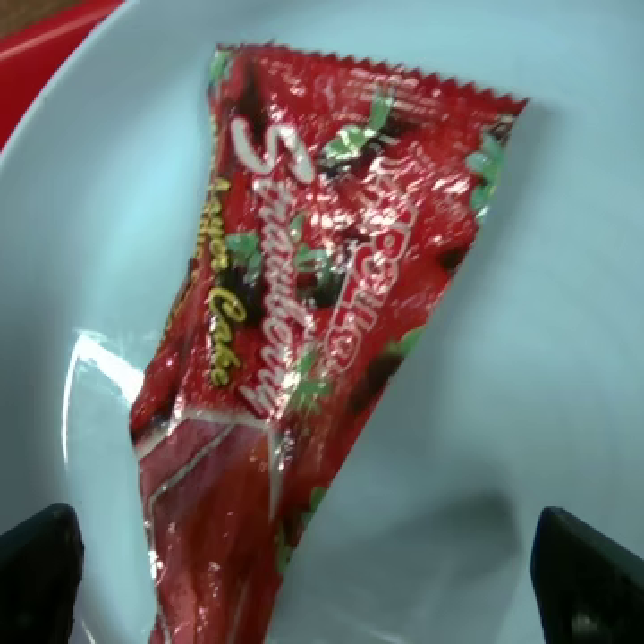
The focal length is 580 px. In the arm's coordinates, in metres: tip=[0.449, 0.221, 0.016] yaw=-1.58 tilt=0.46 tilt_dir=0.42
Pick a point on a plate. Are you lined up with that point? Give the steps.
Plate: at (639, 381)
Going straight down, the gripper lands at: (312, 518)
Error right in the image ≈ 0.055 m
Error up in the image ≈ 0.025 m
Image right, in the arm's axes = (cos(yaw), sin(yaw)) = (cos(-1.58), sin(-1.58)) = (-0.009, -1.000)
Image up, in the arm's axes = (-sin(yaw), cos(yaw)) = (1.000, -0.009)
Move = error right · image right + error up · image up = 0.055 · (-0.009, -1.000) + 0.025 · (1.000, -0.009) = (0.025, -0.055) m
Target = tip + move = (0.449, 0.221) + (0.025, -0.055) = (0.474, 0.166) m
Distance to move = √(0.025² + (-0.055)²) = 0.060 m
Lined up (within 0.02 m)? 0.060 ≥ 0.02, so no
